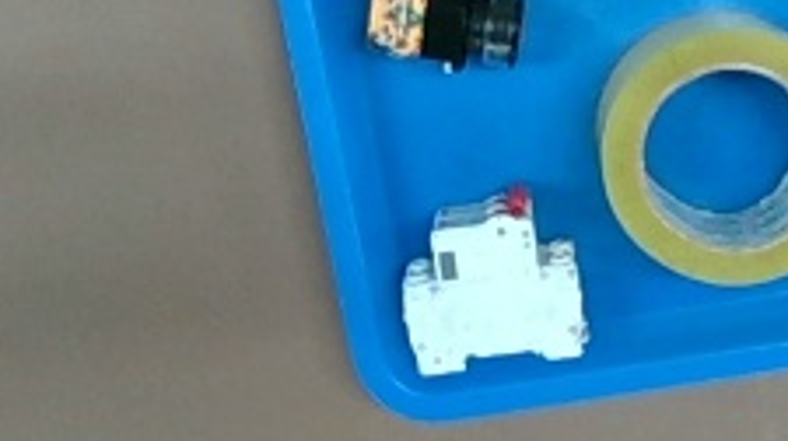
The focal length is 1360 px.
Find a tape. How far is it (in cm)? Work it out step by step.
Pixel: (768, 239)
Edges: (730, 12), (730, 285)
Size in the image = 285 - 12 = 273 px
Physical size ~ 11.9 cm
Depth = focal length * physical size / size in the image = 1360 * 11.9 / 273 = 59.3 cm
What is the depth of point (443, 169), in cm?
63.5
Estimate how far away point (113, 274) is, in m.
0.649
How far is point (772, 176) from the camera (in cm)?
62.9
